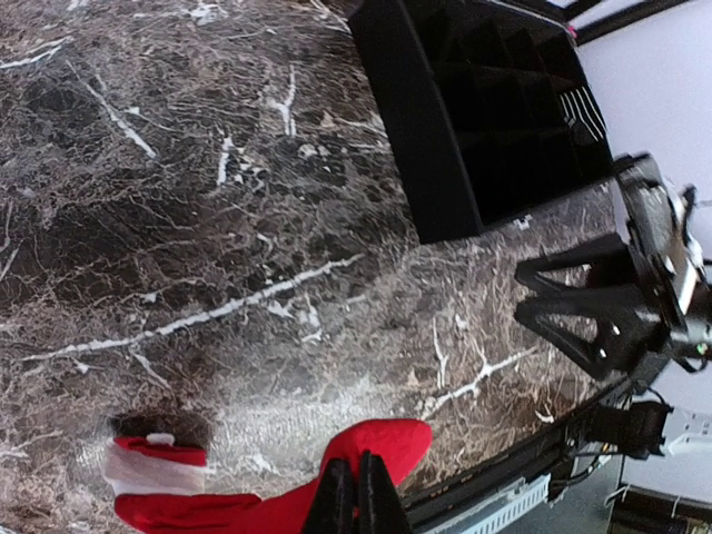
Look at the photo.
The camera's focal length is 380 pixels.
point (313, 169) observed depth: 307 millimeters
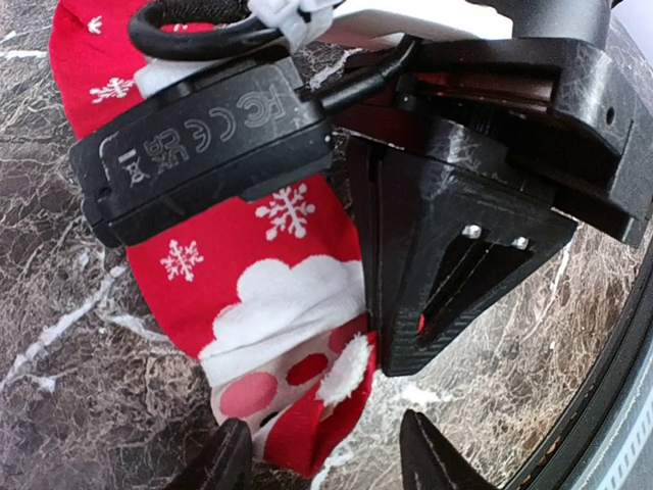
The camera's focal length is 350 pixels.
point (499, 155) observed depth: 68 millimeters
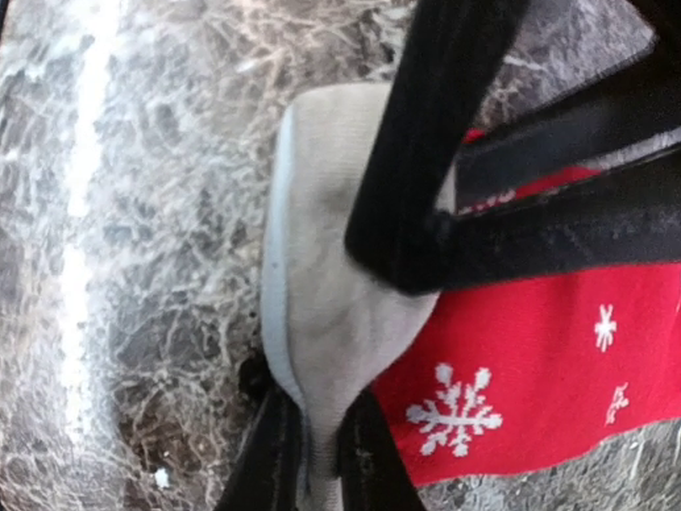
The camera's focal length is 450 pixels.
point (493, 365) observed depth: 98 millimeters
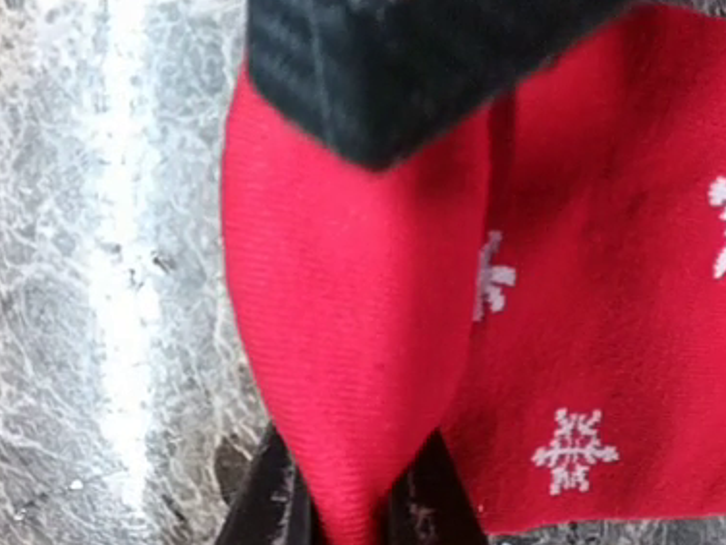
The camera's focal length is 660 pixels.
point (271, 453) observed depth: 69 millimeters
